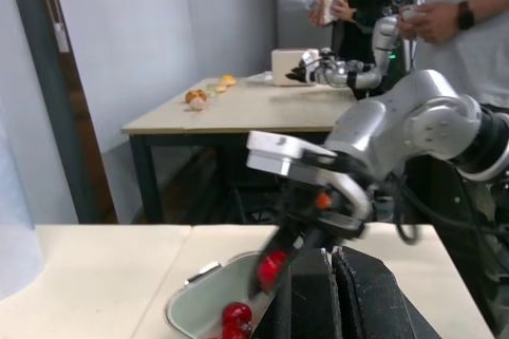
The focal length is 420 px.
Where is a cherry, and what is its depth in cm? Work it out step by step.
Location: (234, 312)
Edges: (222, 313), (251, 312)
Size in pixels = √((251 − 222)² + (313 − 312)²) = 29 px
True size ≈ 3.0 cm
Distance = focal length × true size ÷ size in pixels = 420 × 3.0 ÷ 29 = 43.4 cm
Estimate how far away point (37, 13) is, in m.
1.00
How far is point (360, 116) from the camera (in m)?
0.37
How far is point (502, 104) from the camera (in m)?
0.97
